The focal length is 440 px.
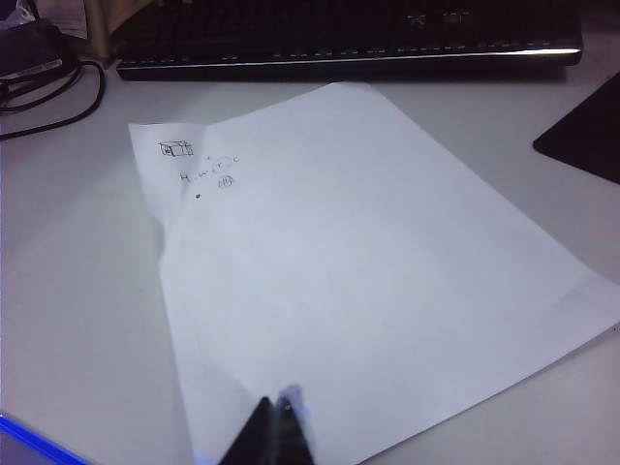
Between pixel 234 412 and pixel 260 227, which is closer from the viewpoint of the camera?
pixel 234 412

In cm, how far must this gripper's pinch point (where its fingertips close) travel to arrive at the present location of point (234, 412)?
11.8

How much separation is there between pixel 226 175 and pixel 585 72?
30.4 centimetres

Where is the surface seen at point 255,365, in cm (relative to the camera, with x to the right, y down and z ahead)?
(-3.0, 6.6, 21.6)

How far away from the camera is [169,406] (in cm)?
20.7

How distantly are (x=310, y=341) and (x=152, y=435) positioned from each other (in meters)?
0.082

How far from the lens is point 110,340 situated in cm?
23.8

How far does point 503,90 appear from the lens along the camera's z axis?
0.358 m

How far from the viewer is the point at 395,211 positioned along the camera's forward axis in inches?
10.97

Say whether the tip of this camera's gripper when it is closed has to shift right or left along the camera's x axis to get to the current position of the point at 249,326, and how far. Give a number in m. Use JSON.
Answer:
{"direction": "left", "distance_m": 0.026}

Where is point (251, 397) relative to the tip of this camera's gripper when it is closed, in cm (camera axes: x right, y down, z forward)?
(-2.1, 4.0, 10.9)

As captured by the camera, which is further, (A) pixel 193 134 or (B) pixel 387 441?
(A) pixel 193 134

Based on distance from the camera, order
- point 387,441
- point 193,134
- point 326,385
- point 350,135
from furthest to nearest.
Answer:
point 193,134, point 350,135, point 326,385, point 387,441

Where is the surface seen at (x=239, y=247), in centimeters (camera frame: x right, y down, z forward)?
(-4.7, 1.0, 27.4)

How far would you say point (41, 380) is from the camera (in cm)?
22.6

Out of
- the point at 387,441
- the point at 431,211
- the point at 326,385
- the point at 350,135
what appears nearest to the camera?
the point at 387,441

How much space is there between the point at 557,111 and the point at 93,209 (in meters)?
0.348

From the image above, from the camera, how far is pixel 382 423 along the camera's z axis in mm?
189

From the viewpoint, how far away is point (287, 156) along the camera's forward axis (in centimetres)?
33.5

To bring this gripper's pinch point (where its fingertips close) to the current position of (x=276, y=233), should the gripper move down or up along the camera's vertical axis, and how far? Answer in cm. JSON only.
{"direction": "up", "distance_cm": 3.5}

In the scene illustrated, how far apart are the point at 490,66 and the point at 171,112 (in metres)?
0.279

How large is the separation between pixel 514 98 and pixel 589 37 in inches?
5.05

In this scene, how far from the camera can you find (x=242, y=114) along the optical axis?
15.23 inches

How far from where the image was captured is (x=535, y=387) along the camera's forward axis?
19.2 cm

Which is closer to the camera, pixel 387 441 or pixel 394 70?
pixel 387 441

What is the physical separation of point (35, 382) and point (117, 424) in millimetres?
58

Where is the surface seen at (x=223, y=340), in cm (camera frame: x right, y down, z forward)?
(-4.8, 5.7, 22.8)
